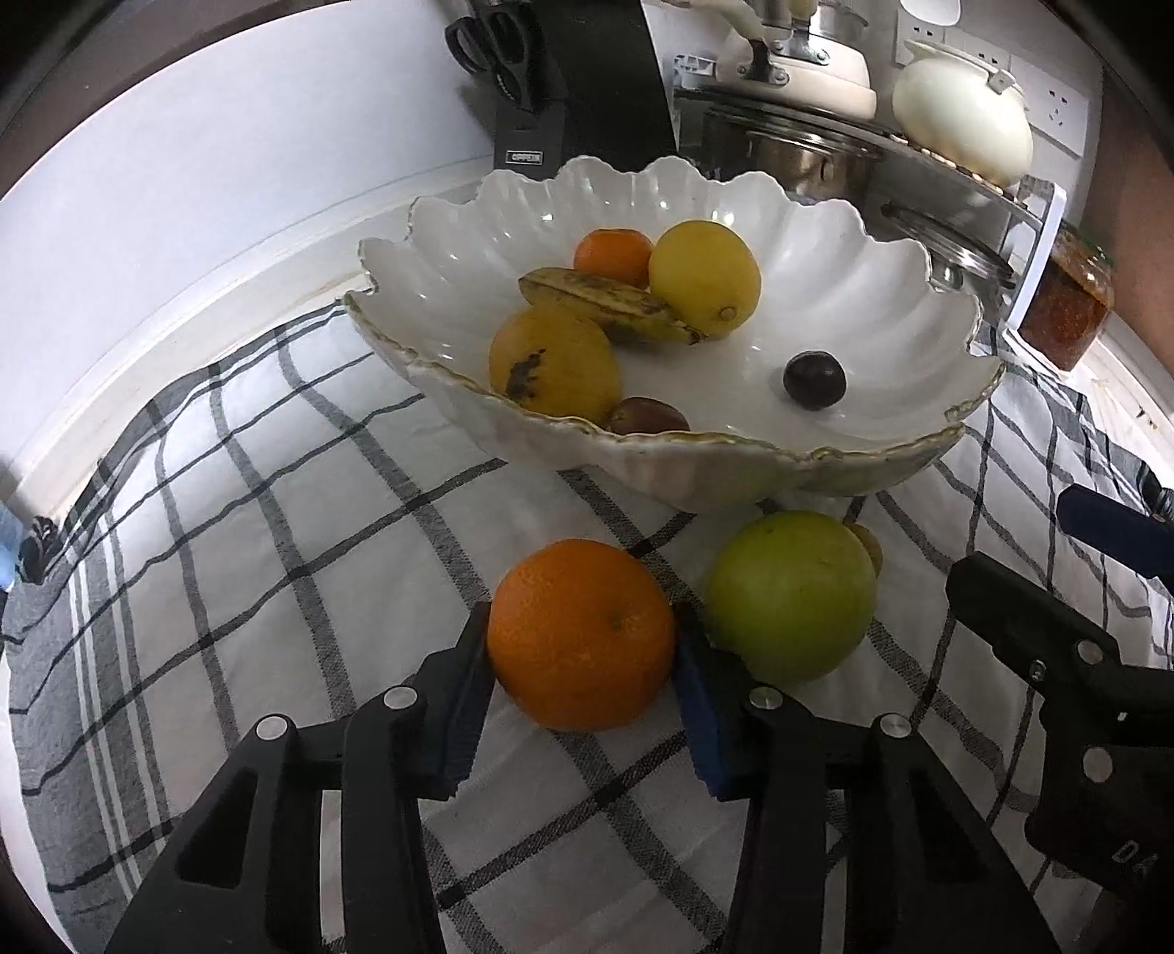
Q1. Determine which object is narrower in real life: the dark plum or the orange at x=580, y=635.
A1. dark plum

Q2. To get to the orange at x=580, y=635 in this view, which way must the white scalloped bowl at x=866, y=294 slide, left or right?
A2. left

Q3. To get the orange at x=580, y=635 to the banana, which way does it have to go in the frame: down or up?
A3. up

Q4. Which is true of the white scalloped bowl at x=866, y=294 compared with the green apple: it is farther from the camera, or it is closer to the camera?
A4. farther

